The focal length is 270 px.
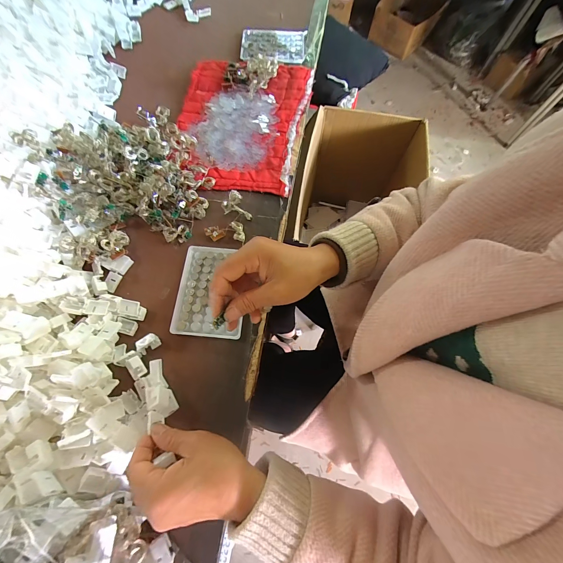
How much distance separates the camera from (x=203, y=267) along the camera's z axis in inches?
15.21

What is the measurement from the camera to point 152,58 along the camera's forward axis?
559 millimetres

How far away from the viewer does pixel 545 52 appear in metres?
1.124

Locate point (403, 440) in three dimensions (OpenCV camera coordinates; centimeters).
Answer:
(10.3, 13.4, 22.8)

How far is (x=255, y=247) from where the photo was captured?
0.258 m

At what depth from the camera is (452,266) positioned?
8.00 inches

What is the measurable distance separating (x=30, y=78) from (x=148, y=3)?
0.362 m

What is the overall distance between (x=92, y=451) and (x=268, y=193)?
39.9cm

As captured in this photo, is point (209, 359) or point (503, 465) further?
point (209, 359)

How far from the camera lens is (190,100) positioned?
1.638 feet

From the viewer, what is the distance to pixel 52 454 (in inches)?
10.84

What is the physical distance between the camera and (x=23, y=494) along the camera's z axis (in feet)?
0.830

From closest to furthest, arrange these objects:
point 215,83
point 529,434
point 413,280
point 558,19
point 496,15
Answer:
point 529,434, point 413,280, point 215,83, point 558,19, point 496,15

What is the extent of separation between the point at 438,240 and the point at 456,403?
13.2cm

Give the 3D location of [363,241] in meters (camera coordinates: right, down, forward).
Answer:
(0.092, -0.045, 0.303)

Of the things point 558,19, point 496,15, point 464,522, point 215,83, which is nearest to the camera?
point 464,522

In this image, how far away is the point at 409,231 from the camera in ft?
1.064

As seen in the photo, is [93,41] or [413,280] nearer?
[413,280]

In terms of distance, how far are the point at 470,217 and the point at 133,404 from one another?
1.330 ft

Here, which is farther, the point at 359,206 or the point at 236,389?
the point at 359,206

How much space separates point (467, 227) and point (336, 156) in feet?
2.845

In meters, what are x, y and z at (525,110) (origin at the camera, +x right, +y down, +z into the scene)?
(1.307, -0.918, 1.428)

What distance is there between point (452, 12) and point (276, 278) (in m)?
2.296
